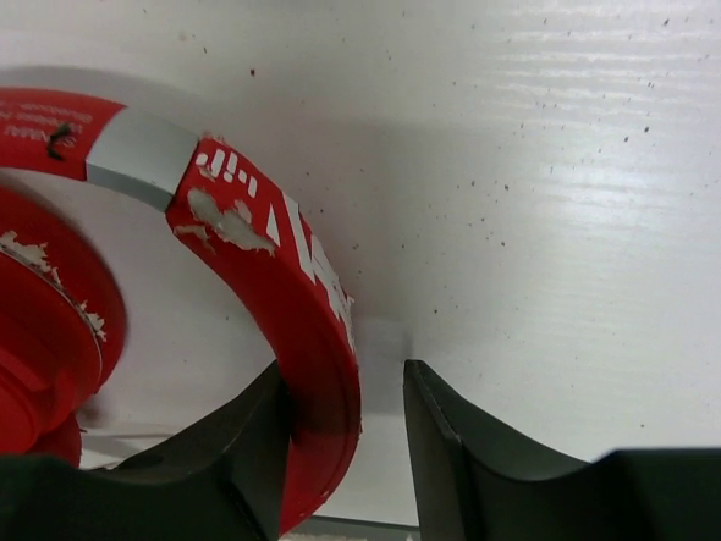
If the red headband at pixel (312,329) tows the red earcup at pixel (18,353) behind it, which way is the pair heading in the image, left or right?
right
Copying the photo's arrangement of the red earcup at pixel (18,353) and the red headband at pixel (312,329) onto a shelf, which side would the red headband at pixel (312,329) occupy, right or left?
right
